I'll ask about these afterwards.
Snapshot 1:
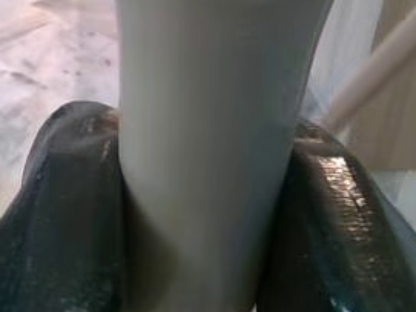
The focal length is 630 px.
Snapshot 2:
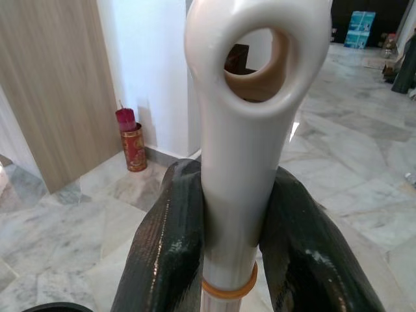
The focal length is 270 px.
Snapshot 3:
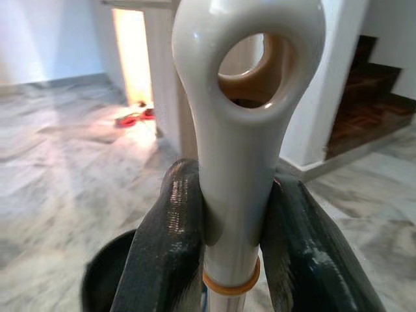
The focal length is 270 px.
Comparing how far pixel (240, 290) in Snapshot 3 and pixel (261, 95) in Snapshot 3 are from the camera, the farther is pixel (240, 290) in Snapshot 3.
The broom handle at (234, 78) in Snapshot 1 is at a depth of 63 mm.
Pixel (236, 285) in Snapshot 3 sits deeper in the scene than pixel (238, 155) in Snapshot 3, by 37 mm.
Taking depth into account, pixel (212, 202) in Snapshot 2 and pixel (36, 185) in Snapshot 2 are 1362 mm apart.
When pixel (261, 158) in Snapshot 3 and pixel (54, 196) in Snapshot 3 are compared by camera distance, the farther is pixel (54, 196) in Snapshot 3.
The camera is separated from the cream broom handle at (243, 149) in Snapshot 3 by 61 mm.
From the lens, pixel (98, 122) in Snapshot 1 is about 79 mm away.
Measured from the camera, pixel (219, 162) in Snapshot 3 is 64 mm away.
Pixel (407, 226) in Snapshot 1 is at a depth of 77 mm.
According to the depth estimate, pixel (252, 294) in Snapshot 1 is 89 mm from the camera.
